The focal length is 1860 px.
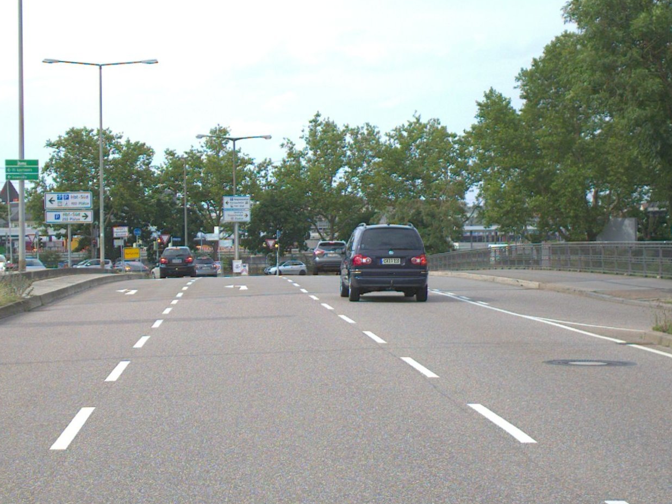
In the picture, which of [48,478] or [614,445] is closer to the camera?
[48,478]

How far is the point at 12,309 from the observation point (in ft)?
118

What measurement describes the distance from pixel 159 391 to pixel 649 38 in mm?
29386

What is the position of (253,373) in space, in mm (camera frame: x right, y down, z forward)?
(-898, 1320, 20265)

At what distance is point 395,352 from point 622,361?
2913mm

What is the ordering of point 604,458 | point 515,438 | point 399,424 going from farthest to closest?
point 399,424 > point 515,438 > point 604,458

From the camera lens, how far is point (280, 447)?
523 inches

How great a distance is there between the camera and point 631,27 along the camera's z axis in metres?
46.4

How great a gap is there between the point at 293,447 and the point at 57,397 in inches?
196

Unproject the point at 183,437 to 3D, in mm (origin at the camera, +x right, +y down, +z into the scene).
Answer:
(-1141, 1385, 13920)

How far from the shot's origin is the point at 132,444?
1350 centimetres

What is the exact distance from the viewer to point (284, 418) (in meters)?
15.3

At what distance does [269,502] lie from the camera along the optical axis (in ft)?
34.8

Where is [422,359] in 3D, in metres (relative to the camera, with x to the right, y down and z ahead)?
(1.03, 1.27, 22.20)

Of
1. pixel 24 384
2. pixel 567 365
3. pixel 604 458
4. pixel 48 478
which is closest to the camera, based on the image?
pixel 48 478

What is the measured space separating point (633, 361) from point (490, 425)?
26.1 feet

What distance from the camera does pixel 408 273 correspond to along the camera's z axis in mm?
40401

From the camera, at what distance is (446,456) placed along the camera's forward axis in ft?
41.8

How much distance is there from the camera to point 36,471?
11.9 metres

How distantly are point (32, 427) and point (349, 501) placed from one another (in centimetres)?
495

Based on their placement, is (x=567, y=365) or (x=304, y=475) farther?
(x=567, y=365)

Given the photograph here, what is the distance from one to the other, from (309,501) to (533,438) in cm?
351
